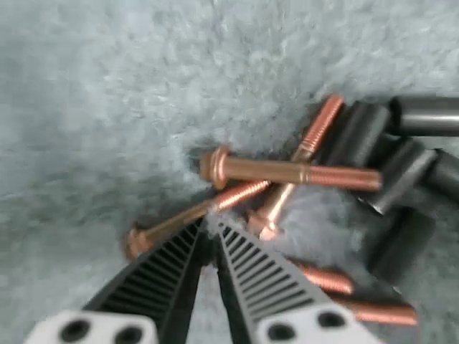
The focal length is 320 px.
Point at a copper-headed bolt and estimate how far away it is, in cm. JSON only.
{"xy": [219, 166], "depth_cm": 15.1}
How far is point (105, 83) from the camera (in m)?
0.173
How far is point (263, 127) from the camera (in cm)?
16.3
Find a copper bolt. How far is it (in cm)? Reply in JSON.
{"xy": [383, 313], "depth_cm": 14.3}
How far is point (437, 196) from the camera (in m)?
0.153
